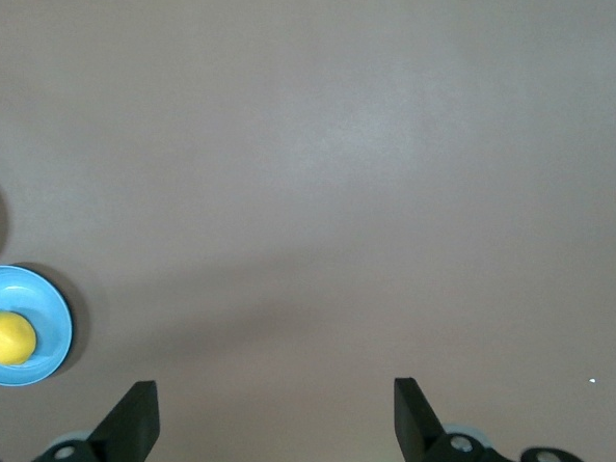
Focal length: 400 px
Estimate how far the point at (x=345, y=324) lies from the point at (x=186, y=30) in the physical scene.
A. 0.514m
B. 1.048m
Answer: A.
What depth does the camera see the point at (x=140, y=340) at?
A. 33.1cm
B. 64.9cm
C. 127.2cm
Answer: B.
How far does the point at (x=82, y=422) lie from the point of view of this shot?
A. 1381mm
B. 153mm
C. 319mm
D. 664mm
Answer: D.
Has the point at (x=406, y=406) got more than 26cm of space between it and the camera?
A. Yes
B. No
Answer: B.
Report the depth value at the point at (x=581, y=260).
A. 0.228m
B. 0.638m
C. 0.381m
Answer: B.
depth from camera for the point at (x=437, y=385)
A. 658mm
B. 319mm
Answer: A.
